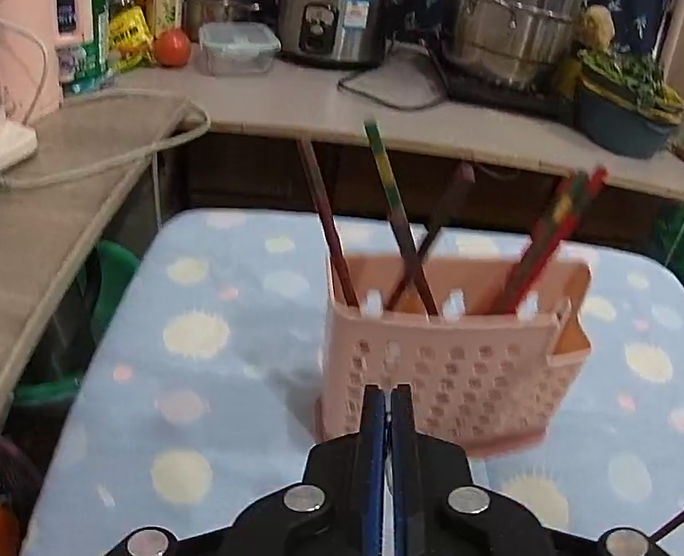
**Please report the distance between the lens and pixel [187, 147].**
approx. 86.8 cm

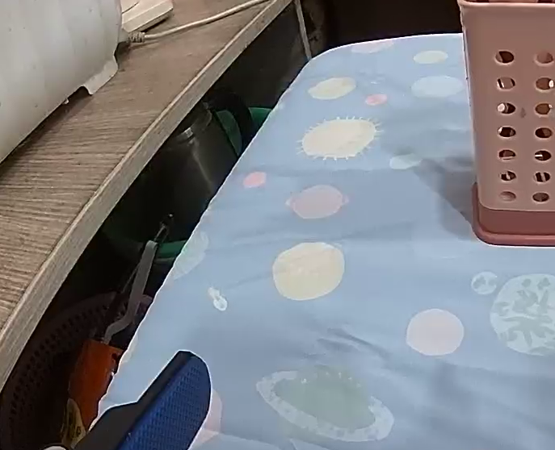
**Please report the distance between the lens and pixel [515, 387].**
approx. 20.6 cm

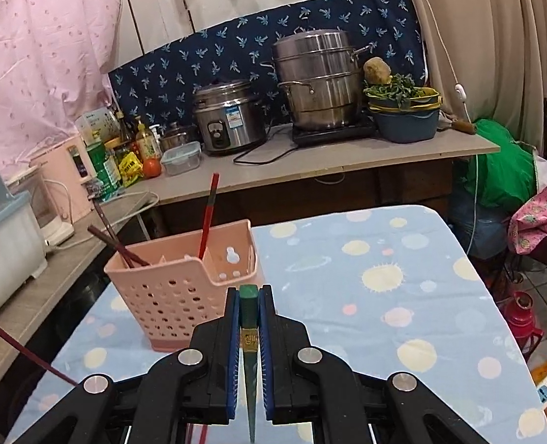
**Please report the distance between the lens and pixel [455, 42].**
approx. 88.3 cm

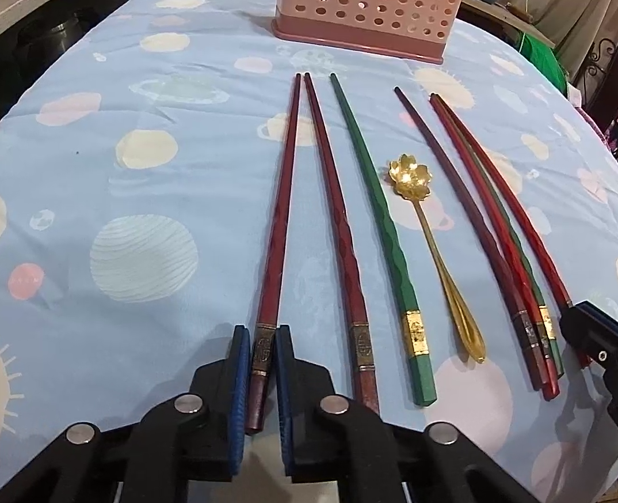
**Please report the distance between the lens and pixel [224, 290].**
approx. 13.7 cm

